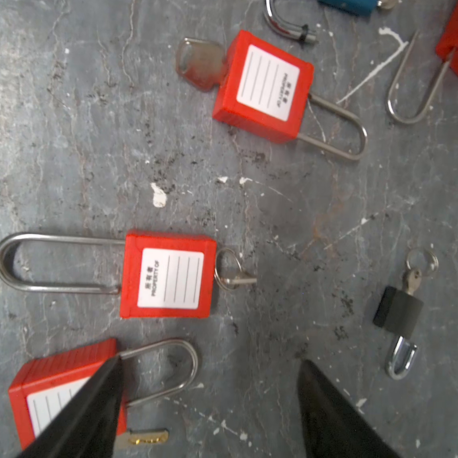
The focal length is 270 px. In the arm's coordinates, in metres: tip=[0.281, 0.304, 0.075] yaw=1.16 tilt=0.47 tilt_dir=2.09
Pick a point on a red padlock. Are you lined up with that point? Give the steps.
Red padlock: at (169, 263)
Spot straight below the gripper: (181, 315)
Error right in the image ~ -0.005 m
Error up in the image ~ 0.025 m
Image right, in the arm's axes = (cos(yaw), sin(yaw)) = (cos(1.16), sin(1.16)) = (0.399, 0.917)
Image up, in the arm's axes = (-sin(yaw), cos(yaw)) = (-0.917, 0.399)
Move = error right * image right + error up * image up = -0.005 * (0.399, 0.917) + 0.025 * (-0.917, 0.399) = (-0.025, 0.005) m
New position = tip + move = (0.281, 0.304) + (-0.025, 0.005) = (0.256, 0.309) m
Distance to move = sqrt((-0.025)**2 + 0.005**2) = 0.025 m
Lined up (within 0.02 m)? 0.025 >= 0.02, so no
